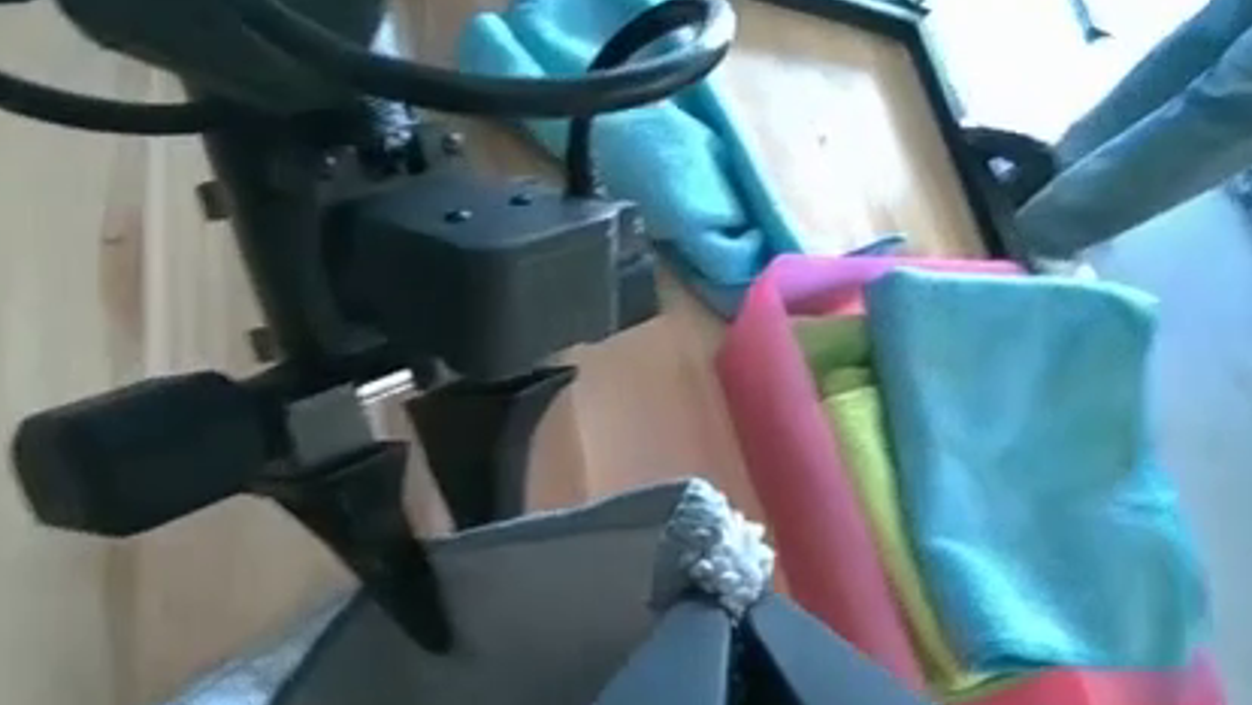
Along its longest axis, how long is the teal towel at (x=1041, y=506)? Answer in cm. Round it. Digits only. 19
